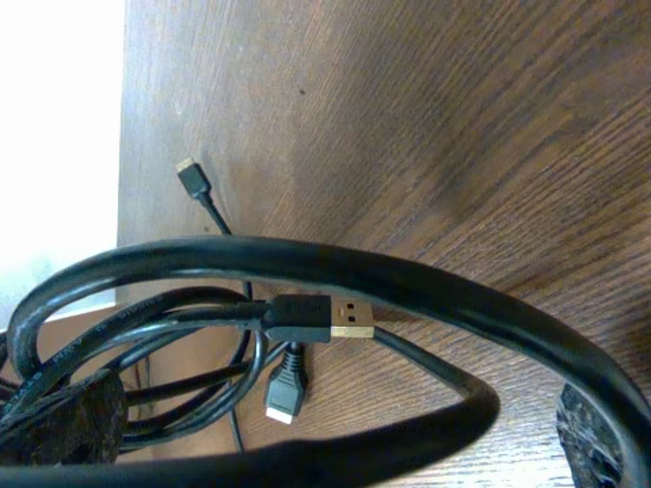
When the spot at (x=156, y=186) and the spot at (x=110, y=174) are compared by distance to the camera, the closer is the spot at (x=156, y=186).
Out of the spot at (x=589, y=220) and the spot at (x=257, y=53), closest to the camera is the spot at (x=589, y=220).
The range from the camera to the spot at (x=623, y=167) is 4 in.
